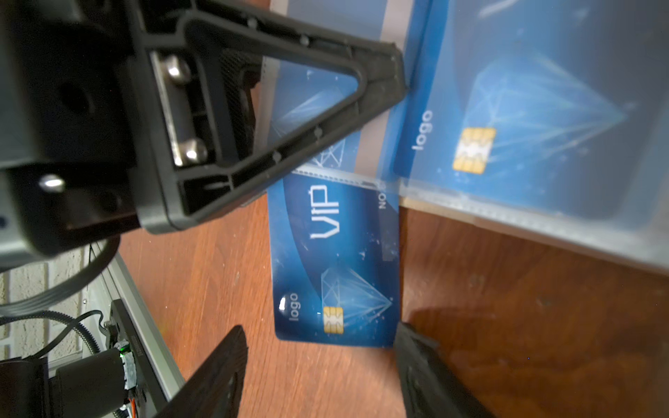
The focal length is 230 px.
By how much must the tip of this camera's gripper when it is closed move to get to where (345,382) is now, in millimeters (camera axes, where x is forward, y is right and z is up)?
(13, 10, -25)

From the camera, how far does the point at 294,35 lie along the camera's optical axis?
0.073m

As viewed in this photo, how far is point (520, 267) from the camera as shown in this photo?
2.78 inches

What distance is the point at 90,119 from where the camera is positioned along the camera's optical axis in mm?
65

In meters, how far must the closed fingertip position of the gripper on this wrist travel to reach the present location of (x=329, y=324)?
0.009

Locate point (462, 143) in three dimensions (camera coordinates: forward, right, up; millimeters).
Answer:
(62, 37, 15)

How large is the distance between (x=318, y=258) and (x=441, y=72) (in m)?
0.077

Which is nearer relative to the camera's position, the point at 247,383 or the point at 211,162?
the point at 211,162

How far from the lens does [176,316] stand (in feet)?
0.721

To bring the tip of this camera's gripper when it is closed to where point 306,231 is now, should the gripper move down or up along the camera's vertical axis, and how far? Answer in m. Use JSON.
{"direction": "up", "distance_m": 0.040}

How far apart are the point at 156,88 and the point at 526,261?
0.400 ft

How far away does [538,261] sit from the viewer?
6.8cm

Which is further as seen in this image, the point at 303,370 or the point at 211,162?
the point at 303,370

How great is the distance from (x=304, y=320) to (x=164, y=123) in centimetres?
9.1

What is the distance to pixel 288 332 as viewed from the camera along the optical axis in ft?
0.366

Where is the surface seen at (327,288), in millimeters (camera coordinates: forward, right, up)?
(103, 2, -34)

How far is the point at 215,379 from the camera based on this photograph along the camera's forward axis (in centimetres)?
6.7

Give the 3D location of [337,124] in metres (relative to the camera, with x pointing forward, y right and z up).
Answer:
(0.080, 0.005, 0.026)

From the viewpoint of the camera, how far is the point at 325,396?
0.375 ft

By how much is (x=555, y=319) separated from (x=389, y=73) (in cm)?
8.2

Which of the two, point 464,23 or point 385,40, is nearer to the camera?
point 464,23

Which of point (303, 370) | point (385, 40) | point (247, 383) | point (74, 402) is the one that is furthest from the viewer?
point (74, 402)

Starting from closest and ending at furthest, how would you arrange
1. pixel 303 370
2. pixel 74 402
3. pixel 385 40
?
pixel 385 40, pixel 303 370, pixel 74 402

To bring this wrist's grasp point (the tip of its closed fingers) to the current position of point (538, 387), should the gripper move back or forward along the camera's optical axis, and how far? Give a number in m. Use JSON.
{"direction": "back", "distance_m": 0.027}

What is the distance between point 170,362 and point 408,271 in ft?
0.845

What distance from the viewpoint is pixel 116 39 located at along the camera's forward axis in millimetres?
65

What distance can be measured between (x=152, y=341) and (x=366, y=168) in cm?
29.9
